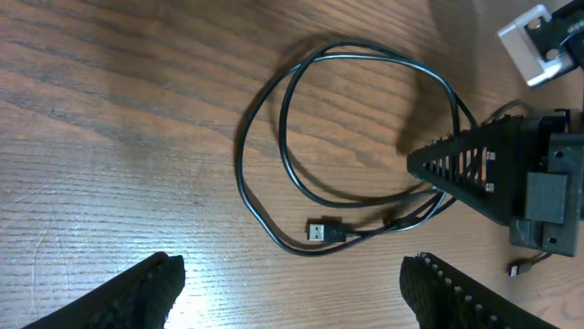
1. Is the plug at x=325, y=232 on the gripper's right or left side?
right
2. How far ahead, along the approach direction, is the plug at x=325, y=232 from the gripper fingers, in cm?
11.5 centimetres
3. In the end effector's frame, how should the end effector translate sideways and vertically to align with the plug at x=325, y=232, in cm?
right by 2.5 centimetres and down by 7.8 centimetres
